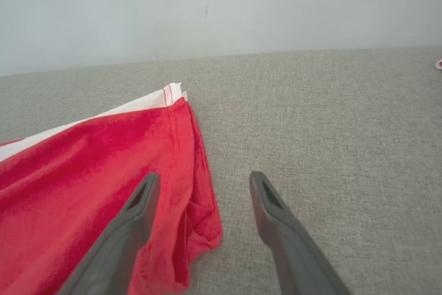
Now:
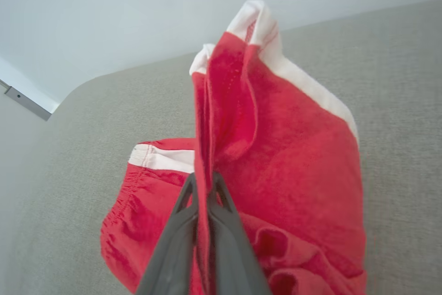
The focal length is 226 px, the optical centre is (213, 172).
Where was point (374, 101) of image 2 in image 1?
[283, 163]
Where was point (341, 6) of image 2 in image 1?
[262, 45]
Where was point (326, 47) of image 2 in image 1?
[236, 84]
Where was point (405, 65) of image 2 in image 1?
[319, 118]
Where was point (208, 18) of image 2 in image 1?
[121, 31]
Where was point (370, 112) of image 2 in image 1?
[278, 178]
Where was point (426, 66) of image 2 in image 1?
[342, 123]
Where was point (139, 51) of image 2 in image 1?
[36, 54]
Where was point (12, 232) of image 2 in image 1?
out of view
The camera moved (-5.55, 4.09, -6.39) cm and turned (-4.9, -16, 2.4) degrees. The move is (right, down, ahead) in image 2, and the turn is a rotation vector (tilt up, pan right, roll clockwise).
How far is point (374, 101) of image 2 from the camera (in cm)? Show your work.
Same point in image 1: (283, 163)
Lens distortion: small
Corrected for the turn = (283, 163) rotated by (4.9, 16, -2.4) degrees = (361, 136)
Parallax in y = 136 - 101 = 35 px
Pixels from centre = 136 - 172 = -36 px
Depth = (focal length * move down - pixels from centre * move ahead) / parallax = (226 * 4.09 - (-36) * (-6.39)) / 35 = (924.34 - 230.04) / 35 = 694.3 / 35 = 19.8 cm
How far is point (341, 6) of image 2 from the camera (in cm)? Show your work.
Same point in image 1: (262, 45)
Lens distortion: too large to triangulate
Depth by eye ≈ 39.3 cm
